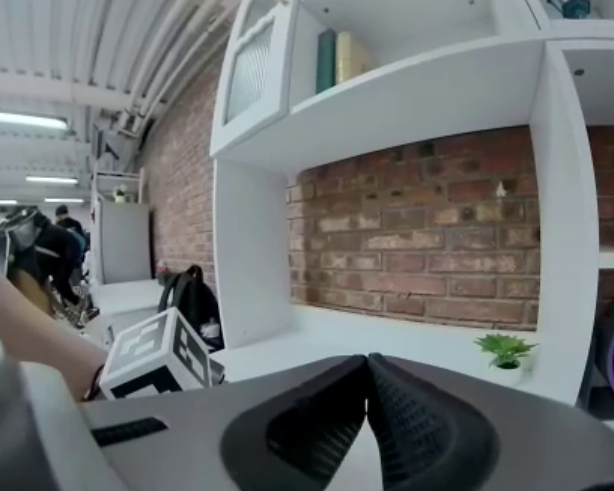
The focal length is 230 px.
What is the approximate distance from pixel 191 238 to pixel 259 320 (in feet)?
3.903

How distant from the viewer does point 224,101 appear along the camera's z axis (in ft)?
1.848

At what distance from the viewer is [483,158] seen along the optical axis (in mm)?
416

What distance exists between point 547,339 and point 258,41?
2.963 feet

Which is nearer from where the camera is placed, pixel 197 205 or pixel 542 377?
pixel 542 377

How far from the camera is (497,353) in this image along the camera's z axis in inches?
11.84

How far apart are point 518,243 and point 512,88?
0.342 m

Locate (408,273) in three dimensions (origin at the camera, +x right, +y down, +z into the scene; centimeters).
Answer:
(27.2, 7.8, 57.0)

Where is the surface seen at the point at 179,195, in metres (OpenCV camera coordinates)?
(-1.068, -0.405, 1.840)

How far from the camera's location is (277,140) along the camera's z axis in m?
0.514

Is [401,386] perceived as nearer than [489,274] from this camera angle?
Yes

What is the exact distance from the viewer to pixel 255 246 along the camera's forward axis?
0.702 meters

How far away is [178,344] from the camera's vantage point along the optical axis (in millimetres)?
163

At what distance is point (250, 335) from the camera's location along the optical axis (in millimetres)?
684

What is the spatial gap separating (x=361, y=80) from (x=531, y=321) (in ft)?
2.041

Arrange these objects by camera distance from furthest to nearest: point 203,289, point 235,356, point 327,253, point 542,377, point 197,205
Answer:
1. point 197,205
2. point 203,289
3. point 327,253
4. point 235,356
5. point 542,377

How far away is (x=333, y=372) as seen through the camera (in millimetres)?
92

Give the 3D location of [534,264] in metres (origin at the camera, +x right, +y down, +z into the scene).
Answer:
(0.504, 0.048, 0.348)

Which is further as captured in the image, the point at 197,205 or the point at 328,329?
the point at 197,205

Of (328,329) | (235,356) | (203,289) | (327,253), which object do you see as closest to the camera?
(235,356)

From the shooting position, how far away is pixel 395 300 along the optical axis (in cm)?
60.2

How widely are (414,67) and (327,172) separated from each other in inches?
20.52

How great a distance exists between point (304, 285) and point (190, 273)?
63.3cm
